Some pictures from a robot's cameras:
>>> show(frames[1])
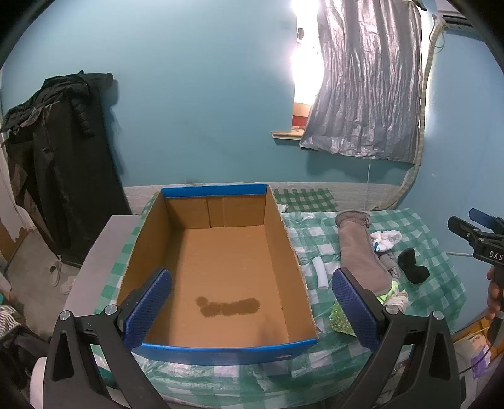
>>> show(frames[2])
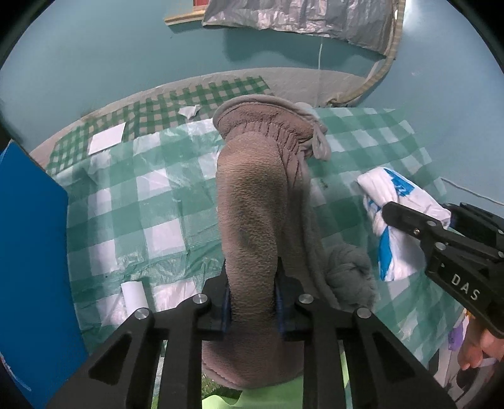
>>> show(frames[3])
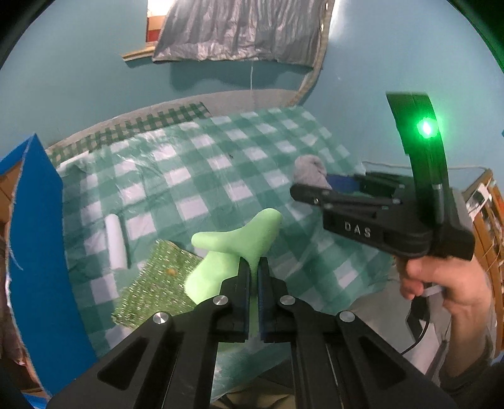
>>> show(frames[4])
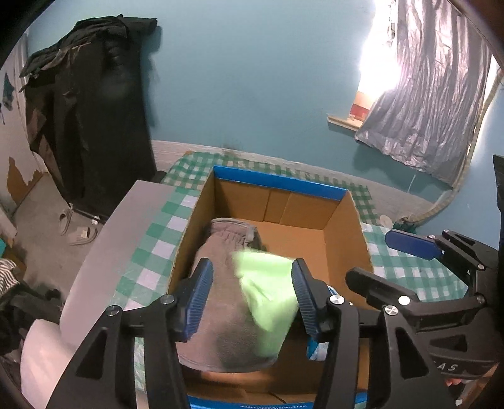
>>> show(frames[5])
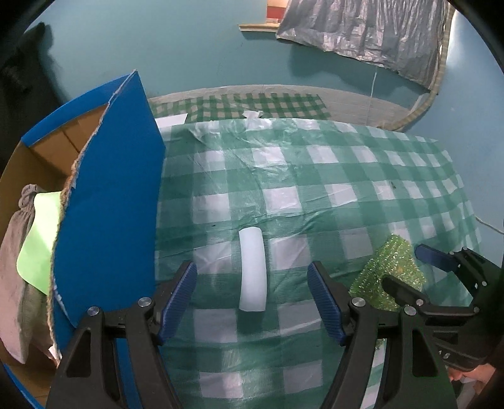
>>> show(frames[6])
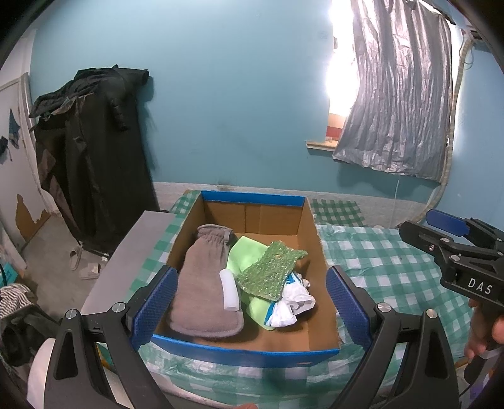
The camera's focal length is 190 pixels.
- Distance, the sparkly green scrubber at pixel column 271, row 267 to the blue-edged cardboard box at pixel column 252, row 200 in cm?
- 15.9 centimeters
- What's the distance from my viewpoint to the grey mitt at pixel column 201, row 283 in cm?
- 25.9 centimeters
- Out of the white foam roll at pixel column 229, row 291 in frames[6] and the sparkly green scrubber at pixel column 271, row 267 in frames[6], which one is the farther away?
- the sparkly green scrubber
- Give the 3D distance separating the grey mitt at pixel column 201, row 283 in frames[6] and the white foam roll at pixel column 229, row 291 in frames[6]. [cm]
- 4.2 centimeters
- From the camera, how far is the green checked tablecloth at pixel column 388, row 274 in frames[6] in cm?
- 35.0 centimeters
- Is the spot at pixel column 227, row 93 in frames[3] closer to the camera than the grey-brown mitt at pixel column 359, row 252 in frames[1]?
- no
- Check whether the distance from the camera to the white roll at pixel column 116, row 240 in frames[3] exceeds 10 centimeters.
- yes
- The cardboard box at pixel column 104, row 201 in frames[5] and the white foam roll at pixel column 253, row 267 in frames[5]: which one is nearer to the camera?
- the cardboard box
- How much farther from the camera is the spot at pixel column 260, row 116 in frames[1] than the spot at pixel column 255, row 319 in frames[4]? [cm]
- 75.8 centimeters
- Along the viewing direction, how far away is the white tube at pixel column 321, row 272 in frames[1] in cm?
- 33.3 centimeters
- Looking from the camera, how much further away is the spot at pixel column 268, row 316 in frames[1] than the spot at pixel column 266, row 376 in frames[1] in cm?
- 8.1 centimeters
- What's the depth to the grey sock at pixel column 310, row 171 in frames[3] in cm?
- 18.5 centimeters
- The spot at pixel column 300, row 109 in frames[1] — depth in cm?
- 96.4 centimeters
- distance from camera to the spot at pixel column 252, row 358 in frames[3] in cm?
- 15.7 centimeters
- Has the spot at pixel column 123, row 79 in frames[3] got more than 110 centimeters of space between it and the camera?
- no
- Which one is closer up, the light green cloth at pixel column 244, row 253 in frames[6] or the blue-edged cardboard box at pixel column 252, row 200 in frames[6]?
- the light green cloth
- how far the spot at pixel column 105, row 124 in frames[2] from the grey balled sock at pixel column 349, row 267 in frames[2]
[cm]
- 97.4 centimeters
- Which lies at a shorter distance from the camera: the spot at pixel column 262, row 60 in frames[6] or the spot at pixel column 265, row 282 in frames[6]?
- the spot at pixel column 265, row 282 in frames[6]
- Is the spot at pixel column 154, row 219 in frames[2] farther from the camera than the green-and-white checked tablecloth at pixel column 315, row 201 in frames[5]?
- no
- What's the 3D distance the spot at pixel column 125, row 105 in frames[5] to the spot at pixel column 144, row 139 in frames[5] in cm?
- 4.4 centimeters
